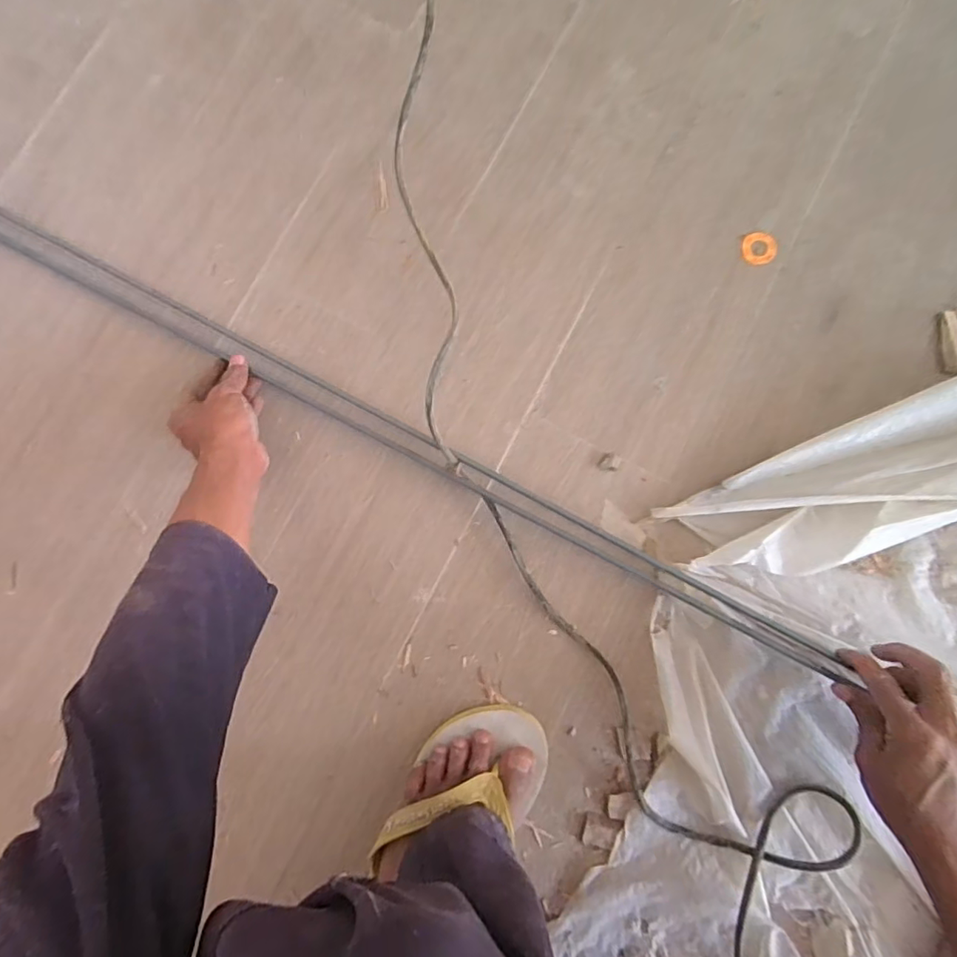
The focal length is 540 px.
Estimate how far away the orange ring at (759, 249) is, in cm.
52.2
